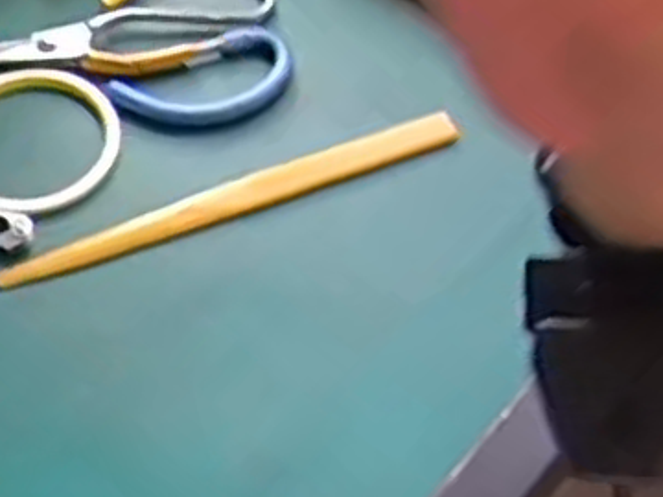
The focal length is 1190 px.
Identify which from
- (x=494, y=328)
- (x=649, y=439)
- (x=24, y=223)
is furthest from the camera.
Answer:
(x=24, y=223)

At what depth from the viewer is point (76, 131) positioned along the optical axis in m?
0.598

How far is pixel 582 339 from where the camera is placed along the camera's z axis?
23.3cm

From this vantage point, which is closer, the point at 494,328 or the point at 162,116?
the point at 494,328

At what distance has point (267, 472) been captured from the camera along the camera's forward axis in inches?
21.17

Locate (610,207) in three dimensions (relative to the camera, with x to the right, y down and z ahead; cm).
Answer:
(5.4, -0.8, 24.8)

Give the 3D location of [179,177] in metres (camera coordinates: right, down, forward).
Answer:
(-0.077, -0.036, 0.600)

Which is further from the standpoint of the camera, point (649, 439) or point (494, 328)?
point (494, 328)

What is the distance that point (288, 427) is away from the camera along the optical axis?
52.8cm

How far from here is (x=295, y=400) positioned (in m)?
0.523

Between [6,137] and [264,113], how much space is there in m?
0.132

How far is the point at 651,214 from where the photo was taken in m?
0.246

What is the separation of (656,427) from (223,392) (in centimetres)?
32.2

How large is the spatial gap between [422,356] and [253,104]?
0.581 feet

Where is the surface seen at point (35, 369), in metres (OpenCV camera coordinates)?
(-0.138, 0.056, 0.543)

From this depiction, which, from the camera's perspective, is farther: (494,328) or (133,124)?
(133,124)

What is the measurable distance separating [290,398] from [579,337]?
302mm

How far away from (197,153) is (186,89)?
0.035 meters

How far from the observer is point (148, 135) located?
0.602m

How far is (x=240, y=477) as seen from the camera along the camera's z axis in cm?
54.1

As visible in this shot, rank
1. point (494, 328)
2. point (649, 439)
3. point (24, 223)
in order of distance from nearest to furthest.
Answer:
1. point (649, 439)
2. point (494, 328)
3. point (24, 223)

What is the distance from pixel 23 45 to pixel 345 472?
0.282 m

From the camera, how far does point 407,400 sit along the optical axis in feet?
1.658
